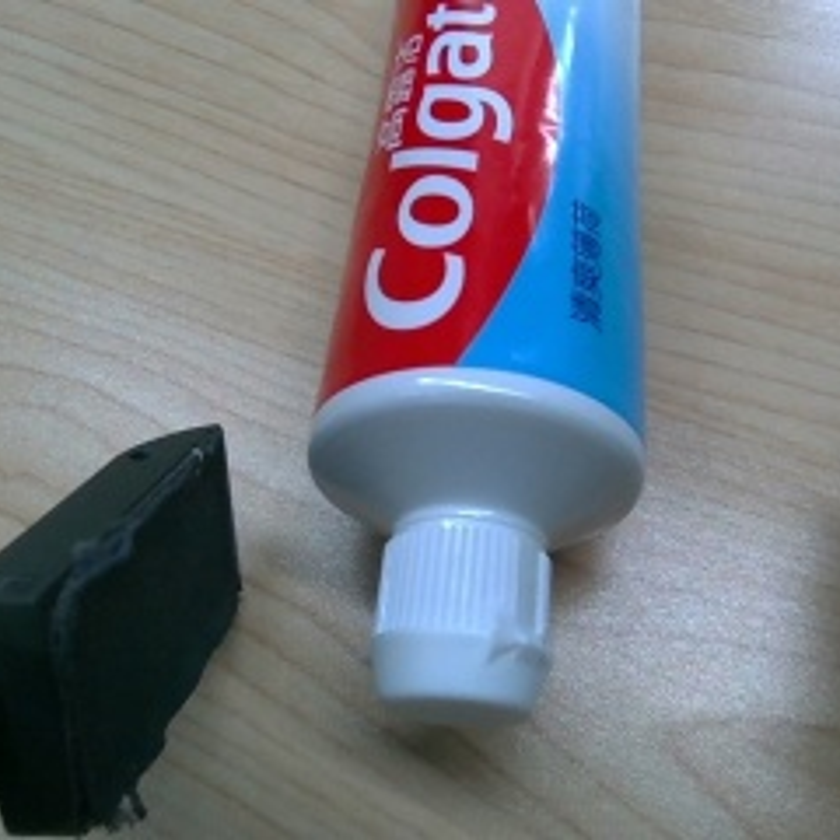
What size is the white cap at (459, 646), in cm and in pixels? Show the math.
Actual size ≈ 2.0 cm
Endpoints: (457, 723), (465, 514)
Size in pixels = √((465 - 457)² + (723 - 514)²) = 209 px
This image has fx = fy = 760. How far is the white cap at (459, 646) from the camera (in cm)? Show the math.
Depth = focal length × actual size / size in pixels = 760 × 2.0 / 209 = 7.3 cm
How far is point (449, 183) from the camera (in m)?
0.087
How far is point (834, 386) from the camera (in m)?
0.115
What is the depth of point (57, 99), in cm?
14.6
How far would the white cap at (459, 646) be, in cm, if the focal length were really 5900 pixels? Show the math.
Depth = focal length × actual size / size in pixels = 5900 × 2.0 / 209 = 56.5 cm
